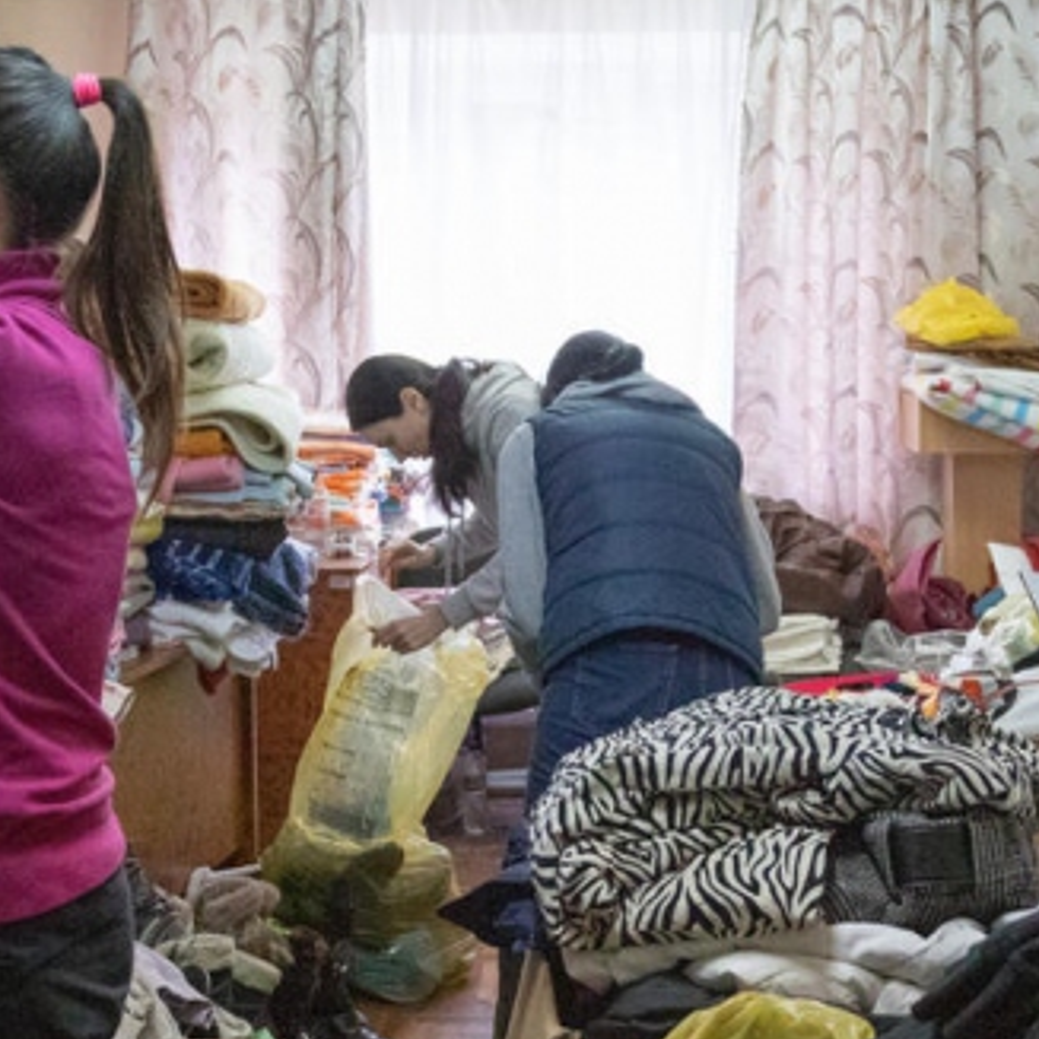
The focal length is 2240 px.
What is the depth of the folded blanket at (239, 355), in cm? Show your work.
Opposite edges: (187, 355), (280, 355)
Actual size ≈ 14.2 cm
Apparent size = 280 − 187 = 93 px
Depth = focal length × actual size / apparent size = 2240 × 14.2 / 93 = 342.0 cm
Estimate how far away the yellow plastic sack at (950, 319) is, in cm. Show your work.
Opposite edges: (897, 327), (1013, 316)
Actual size ≈ 25.8 cm
Apparent size = √((1013 − 897)² + (327 − 316)²) = 117 px
Depth = focal length × actual size / apparent size = 2240 × 25.8 / 117 = 493.9 cm
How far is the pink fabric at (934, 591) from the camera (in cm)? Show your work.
Opposite edges: (939, 538), (939, 631)
Actual size ≈ 19.0 cm
Apparent size = 631 − 538 = 93 px
Depth = focal length × actual size / apparent size = 2240 × 19.0 / 93 = 457.6 cm
